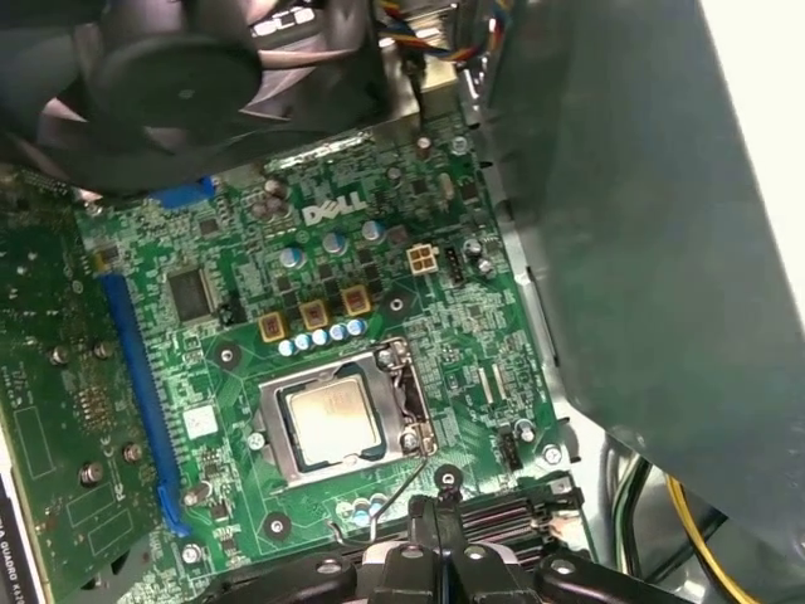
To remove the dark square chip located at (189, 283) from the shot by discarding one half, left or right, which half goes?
Left

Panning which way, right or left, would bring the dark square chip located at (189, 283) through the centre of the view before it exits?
Left

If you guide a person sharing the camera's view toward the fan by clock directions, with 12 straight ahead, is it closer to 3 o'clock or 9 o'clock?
9 o'clock

